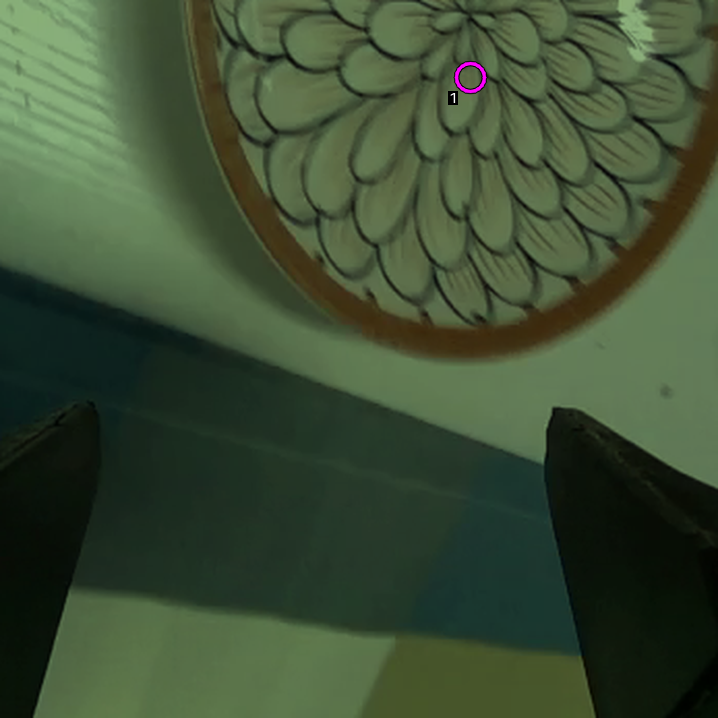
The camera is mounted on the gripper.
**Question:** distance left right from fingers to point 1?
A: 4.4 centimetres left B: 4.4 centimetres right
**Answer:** B: 4.4 centimetres right

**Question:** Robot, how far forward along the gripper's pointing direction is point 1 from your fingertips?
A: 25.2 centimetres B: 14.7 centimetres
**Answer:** B: 14.7 centimetres

